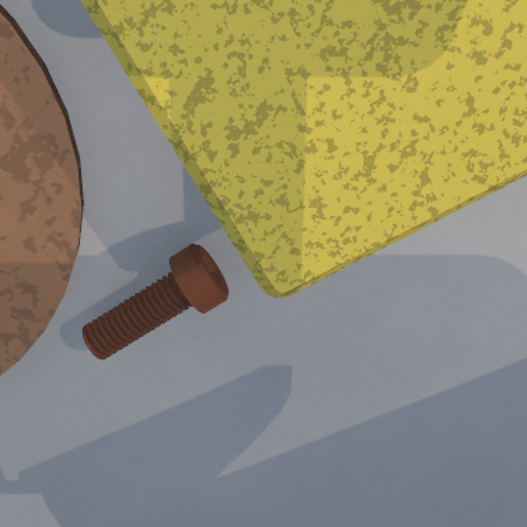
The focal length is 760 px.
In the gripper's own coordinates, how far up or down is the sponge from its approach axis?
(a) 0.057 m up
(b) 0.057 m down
a
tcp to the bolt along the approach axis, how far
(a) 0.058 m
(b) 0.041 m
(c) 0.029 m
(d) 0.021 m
b
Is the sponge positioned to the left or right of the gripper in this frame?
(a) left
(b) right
b
